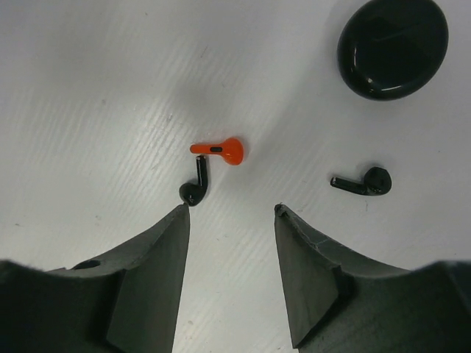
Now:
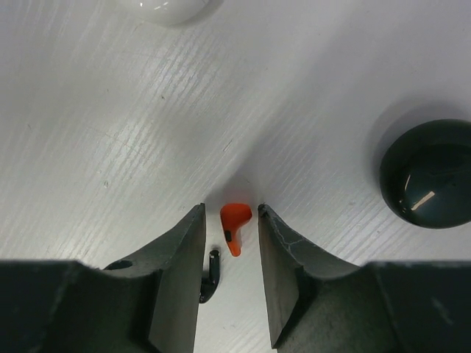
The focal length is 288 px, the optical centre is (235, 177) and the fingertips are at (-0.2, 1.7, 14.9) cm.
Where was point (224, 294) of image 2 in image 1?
[214, 201]
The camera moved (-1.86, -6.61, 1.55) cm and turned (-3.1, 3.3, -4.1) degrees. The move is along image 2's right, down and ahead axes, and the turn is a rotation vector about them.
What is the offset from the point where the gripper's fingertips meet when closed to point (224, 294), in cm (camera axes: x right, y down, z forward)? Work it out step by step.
Match in image 1: (214, 201)
Lens distortion: small
Corrected for the turn = (214, 201) rotated by (3.1, -3.3, 4.1) degrees = (196, 183)
Parallax in y = 183 - 294 = -111 px
Pixels from centre = 183 - 177 = 6 px
Depth = (focal length * move down - pixels from centre * move ahead) / parallax = (288 * (-6.61) - 6 * 1.55) / (-111) = (-1903.68 - 9.3) / (-111) = -1912.98 / (-111) = 17.2 cm
Right of the camera = (x - centre x) * depth / focal length = (224 - 235) * 17.2 / 288 = -0.7 cm
Down from the camera = (y - centre y) * depth / focal length = (294 - 177) * 17.2 / 288 = 7.0 cm
Offset = (right, down, depth) - fingertips = (-0.7, 7.0, 17.2) - (-0.2, 1.7, 14.9) = (-0.5, 5.3, 2.3) cm
Between the fingers? no
